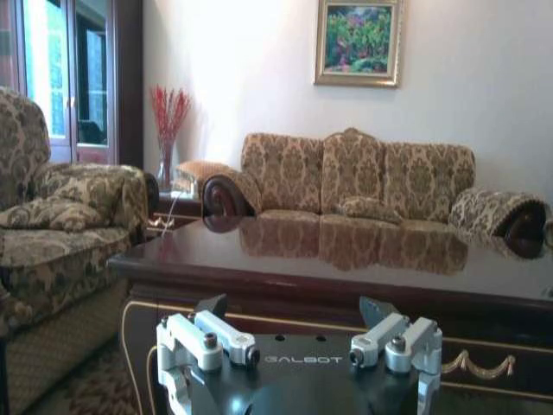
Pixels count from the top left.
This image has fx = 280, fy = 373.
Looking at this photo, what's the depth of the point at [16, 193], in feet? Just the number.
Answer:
4.7
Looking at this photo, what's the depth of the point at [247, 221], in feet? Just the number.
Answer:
4.6
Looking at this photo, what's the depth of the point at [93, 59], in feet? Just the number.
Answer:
8.5
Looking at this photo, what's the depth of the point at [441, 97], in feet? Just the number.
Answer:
8.7
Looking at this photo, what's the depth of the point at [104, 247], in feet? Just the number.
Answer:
4.0
